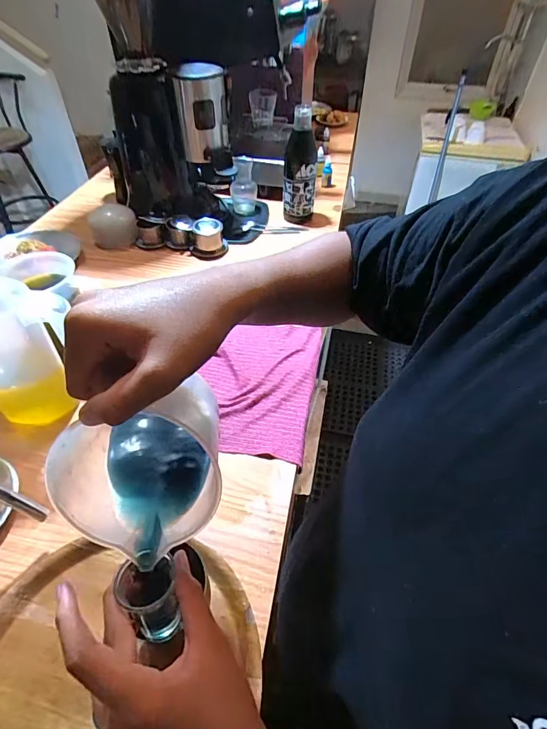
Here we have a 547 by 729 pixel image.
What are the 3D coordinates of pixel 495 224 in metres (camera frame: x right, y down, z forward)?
(0.142, -0.089, 0.249)

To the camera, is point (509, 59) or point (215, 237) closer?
point (215, 237)

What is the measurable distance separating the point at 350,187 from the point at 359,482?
1.200 m

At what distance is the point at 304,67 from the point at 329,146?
237 mm

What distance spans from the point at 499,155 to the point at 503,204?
2196mm

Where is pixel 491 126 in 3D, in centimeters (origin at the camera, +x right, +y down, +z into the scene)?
(109.6, -119.6, 196.2)

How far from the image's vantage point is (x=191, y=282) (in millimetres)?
253

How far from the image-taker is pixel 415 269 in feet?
1.060

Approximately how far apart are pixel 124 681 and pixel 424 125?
252.6 cm

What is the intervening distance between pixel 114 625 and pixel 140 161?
3.863ft

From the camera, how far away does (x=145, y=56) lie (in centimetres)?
79.9

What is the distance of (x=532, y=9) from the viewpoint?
181.4 centimetres

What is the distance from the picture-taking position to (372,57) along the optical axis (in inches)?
88.41

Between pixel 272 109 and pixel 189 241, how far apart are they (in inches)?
19.34

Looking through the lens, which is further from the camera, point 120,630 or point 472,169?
point 472,169

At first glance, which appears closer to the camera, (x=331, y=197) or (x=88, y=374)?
(x=88, y=374)

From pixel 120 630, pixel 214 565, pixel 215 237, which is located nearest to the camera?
pixel 120 630

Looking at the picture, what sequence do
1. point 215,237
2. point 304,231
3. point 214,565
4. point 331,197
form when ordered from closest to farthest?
point 214,565 < point 215,237 < point 304,231 < point 331,197

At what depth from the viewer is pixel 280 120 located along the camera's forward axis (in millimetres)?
1152

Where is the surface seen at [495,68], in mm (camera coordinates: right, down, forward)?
(1185, -1578, 2083)

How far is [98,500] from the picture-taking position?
11.95 inches

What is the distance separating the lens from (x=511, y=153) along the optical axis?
6.541 feet

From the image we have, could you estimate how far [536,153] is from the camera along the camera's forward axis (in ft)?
6.567
